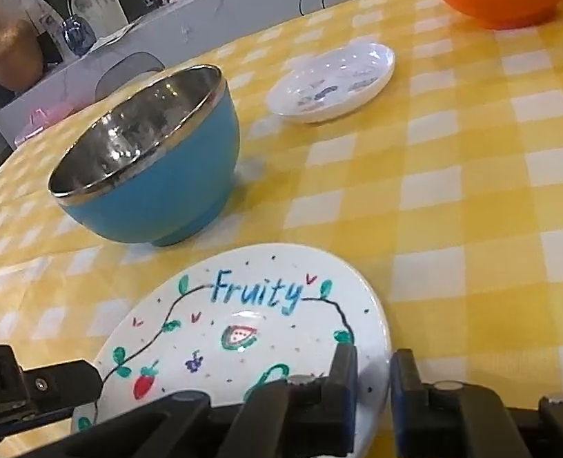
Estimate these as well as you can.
Let me check the distance from the spot at (x=75, y=85) to the spot at (x=159, y=16). Give it in centimetres. Tell me briefly.
=> The distance is about 54.1 centimetres.
If I'm looking through this camera, how far away is the spot at (x=159, y=16)? Give it in centimetres. Tell me briefly.
=> That's 180.8 centimetres.
What depth would a depth sensor at the camera report for the spot at (x=369, y=393)? Give it in centimetres. Tell me briefly.
=> Approximately 13.9 centimetres.
The spot at (x=4, y=152) is less than 540 centimetres from camera, true?
=> yes
Report the point-to-point distance between the spot at (x=369, y=393) and the spot at (x=319, y=119). Give it in centimetres. Tell me briefly.
=> Close to 22.9 centimetres.
Find the depth of the spot at (x=75, y=85). Give it in centimetres. Tell me briefly.
=> It's 208.2 centimetres away.
Which of the spot at (x=57, y=290) and the spot at (x=194, y=284) is at the front, depth-wise? Tell me briefly.
=> That would be the spot at (x=194, y=284).
How far is the spot at (x=4, y=152) located from the spot at (x=57, y=290)? Give it in centimetres. Tell me briefly.
=> Around 261.8 centimetres, point to point.
